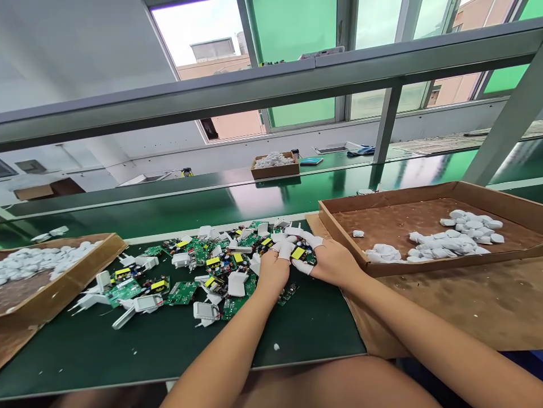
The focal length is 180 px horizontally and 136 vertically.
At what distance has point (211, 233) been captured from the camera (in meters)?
0.464

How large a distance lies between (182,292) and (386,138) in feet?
3.415

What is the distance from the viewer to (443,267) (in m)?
0.316

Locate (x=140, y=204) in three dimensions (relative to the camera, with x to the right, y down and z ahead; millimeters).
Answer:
(-1662, 2, 2223)

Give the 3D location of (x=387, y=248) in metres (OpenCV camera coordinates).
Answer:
(0.214, 0.108, 0.331)

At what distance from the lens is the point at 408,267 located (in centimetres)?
29.7

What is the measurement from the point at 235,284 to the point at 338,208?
1.199ft

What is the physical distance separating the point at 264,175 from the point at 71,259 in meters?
0.804

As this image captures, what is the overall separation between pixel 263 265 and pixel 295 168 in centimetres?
75.8

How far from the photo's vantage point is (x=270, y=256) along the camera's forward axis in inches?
11.09

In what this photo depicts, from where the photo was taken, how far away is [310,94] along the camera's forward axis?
1.837 feet

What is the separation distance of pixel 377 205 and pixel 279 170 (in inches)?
20.86

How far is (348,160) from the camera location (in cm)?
104.2

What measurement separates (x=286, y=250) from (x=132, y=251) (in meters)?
0.523

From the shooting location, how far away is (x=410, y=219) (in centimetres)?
45.1

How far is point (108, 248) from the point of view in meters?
0.474

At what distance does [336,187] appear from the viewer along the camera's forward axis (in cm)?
305.3

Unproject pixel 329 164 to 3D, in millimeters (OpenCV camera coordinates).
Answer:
(331, -299, 1025)
